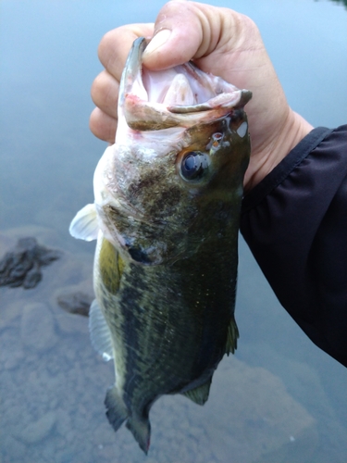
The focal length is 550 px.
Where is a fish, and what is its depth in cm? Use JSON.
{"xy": [167, 235], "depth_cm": 33.6}
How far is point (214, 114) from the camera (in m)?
0.304
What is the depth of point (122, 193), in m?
0.335
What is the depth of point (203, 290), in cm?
35.4
